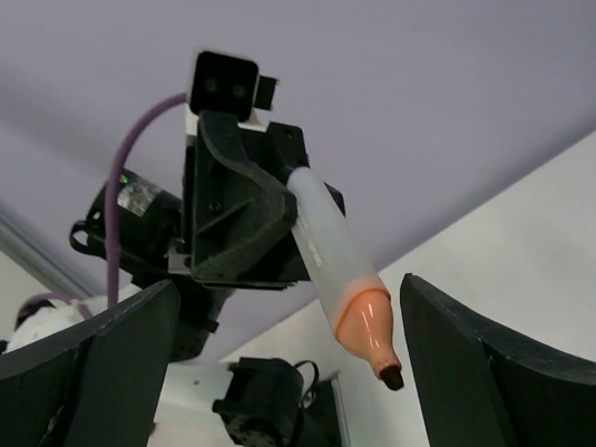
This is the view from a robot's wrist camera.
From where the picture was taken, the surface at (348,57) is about 587mm away.
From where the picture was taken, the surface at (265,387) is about 430mm away.
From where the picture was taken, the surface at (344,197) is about 669mm away.
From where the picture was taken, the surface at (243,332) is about 768mm away.
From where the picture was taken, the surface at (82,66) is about 554mm away.
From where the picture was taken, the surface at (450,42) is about 585mm away.
